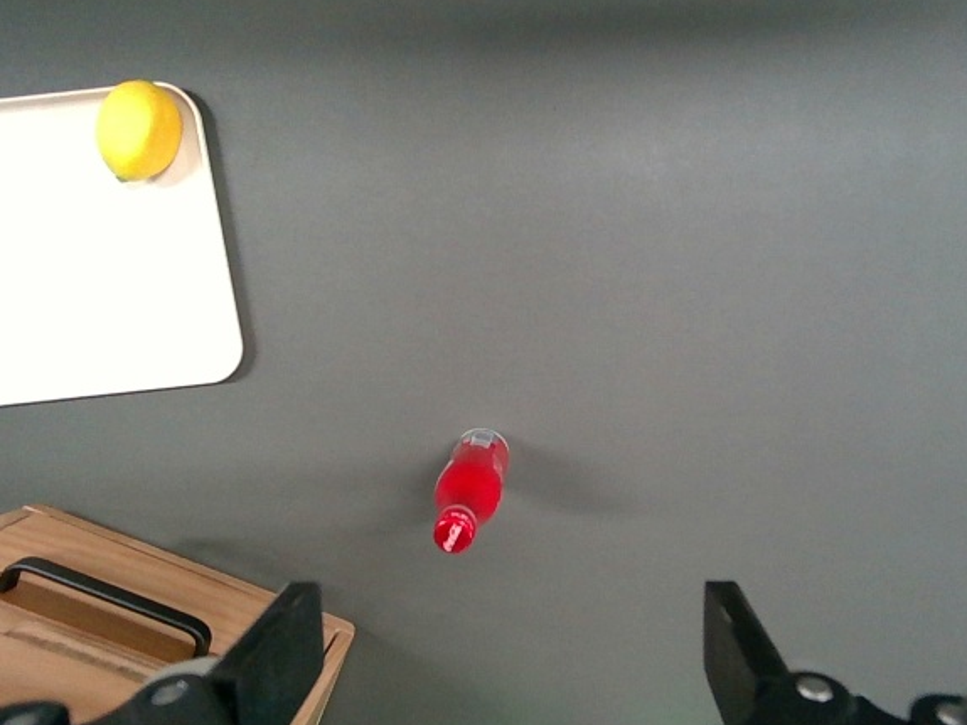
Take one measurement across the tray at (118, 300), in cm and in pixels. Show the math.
True size: about 27.0 cm
Opposite edges: (91, 89), (123, 391)
Size in the image = sqrt((123 - 91)^2 + (391 - 89)^2) = 304 px
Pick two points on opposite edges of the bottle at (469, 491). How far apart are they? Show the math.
True size: about 5.4 cm
Opposite edges: (439, 476), (498, 505)
Size in the image = sqrt((498 - 439)^2 + (505 - 476)^2) = 66 px
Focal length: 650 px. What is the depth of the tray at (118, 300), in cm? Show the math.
Depth = focal length * true size / size in the image = 650 * 27.0 / 304 = 57.7 cm
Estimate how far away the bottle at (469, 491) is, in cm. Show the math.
Depth = focal length * true size / size in the image = 650 * 5.4 / 66 = 53.2 cm
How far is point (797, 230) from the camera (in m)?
0.591
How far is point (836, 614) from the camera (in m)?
0.657
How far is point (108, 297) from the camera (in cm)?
59.4
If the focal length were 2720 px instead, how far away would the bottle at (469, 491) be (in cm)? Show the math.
Depth = focal length * true size / size in the image = 2720 * 5.4 / 66 = 222.5 cm
